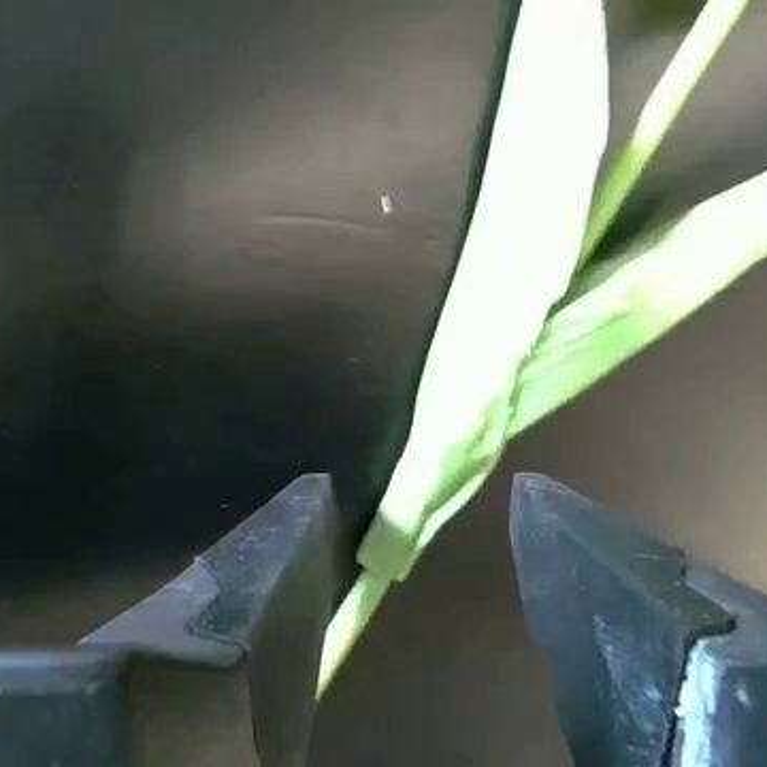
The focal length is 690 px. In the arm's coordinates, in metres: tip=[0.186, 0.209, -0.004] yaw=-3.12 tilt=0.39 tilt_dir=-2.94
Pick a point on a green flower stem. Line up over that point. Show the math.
Green flower stem: pixel (493, 373)
Spot straight below the gripper: (426, 496)
Gap right in the picture ≈ 0.010 m
Gap up in the picture ≈ 0.020 m
Picture right, in the arm's axes = (cos(yaw), sin(yaw)) = (cos(-3.12), sin(-3.12)) = (-1.000, -0.022)
Picture up, in the arm's axes = (-sin(yaw), cos(yaw)) = (0.022, -1.000)
Move = gap right · picture right + gap up · picture up = 0.010 · (-1.000, -0.022) + 0.020 · (0.022, -1.000) = (-0.010, -0.020) m
Target = tip + move = (0.186, 0.209) + (-0.010, -0.020) = (0.176, 0.189) m
Distance to move = √((-0.010)² + (-0.020)²) = 0.022 m
Lined up already (within 0.02 m)? 0.022 ≥ 0.02, so no
